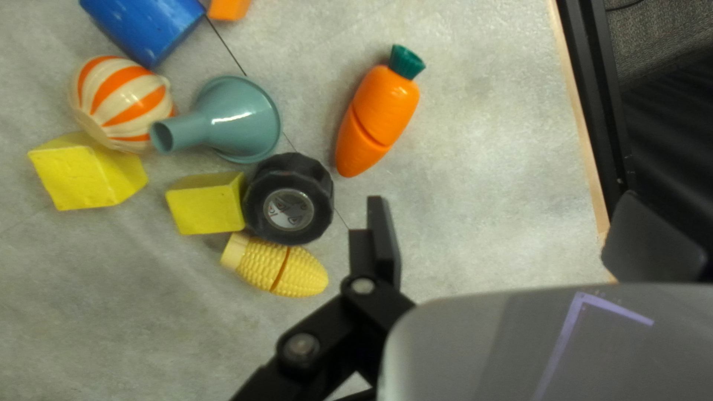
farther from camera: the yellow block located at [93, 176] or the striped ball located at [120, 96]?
yellow block

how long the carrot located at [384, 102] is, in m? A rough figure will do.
0.08

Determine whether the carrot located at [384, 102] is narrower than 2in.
Yes

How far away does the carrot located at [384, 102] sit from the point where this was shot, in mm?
212

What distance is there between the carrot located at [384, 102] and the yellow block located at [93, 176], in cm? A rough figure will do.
17

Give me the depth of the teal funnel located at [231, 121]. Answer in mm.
220

